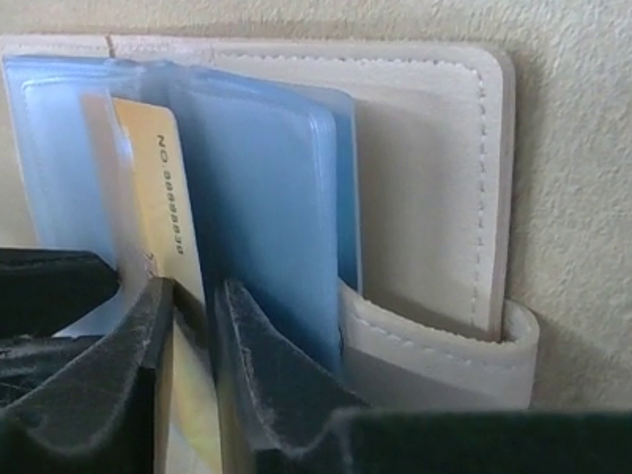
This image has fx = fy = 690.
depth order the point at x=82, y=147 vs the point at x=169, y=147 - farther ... The point at x=82, y=147
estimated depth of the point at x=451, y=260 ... 12 centimetres
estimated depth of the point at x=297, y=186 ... 12 centimetres
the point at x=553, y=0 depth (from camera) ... 10 centimetres
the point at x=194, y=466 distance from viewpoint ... 20 centimetres
